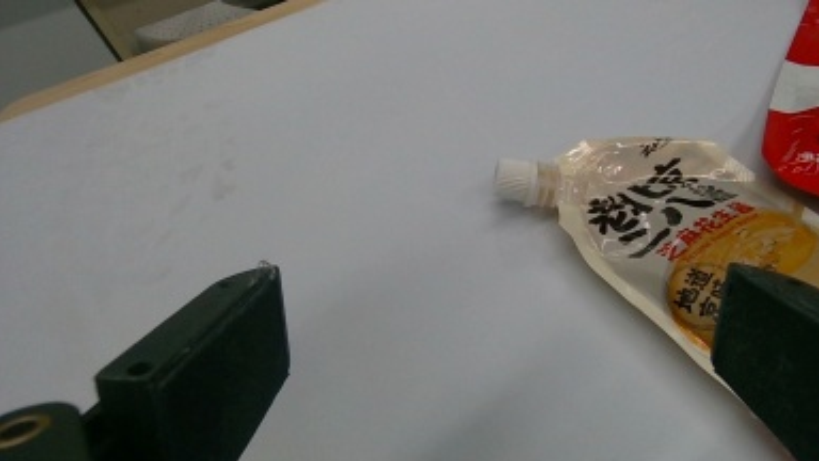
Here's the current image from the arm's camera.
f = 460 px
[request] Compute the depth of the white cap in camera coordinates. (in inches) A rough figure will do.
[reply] Approx. 8 in
